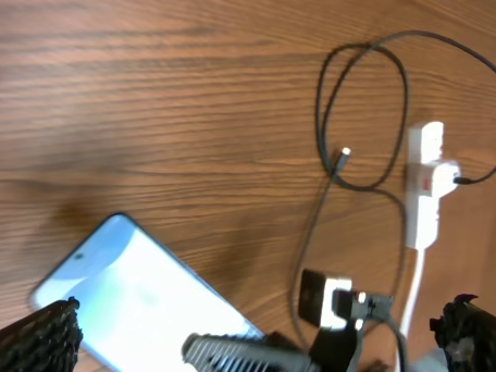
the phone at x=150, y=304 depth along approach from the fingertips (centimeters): 10
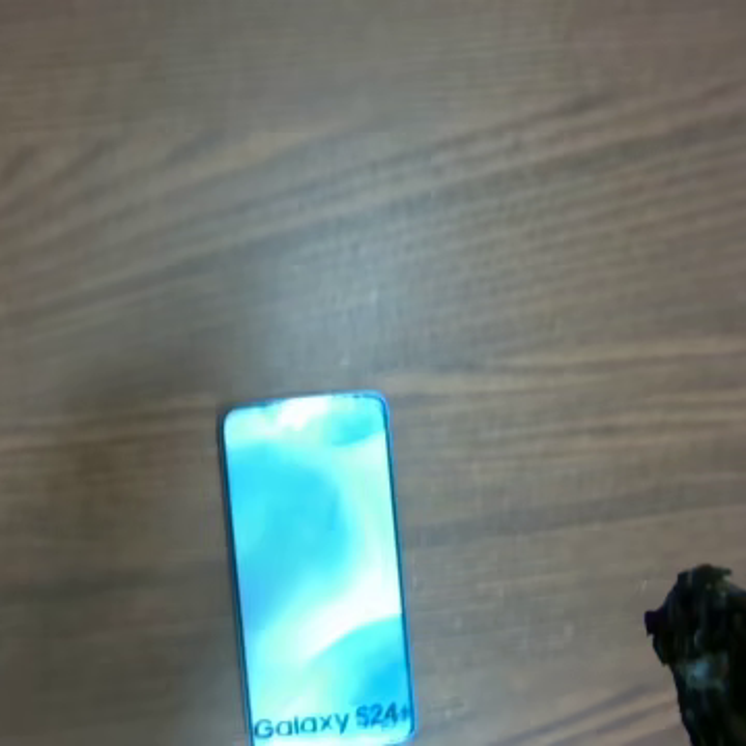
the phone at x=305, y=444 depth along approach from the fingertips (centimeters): 19
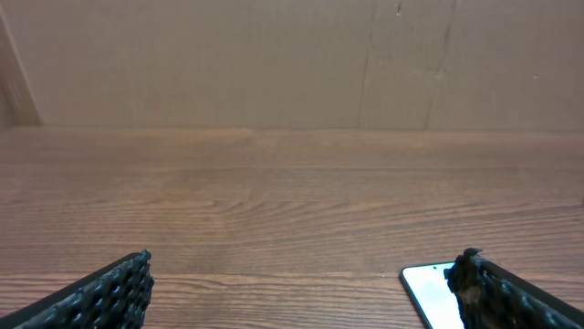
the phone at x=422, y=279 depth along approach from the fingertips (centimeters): 14
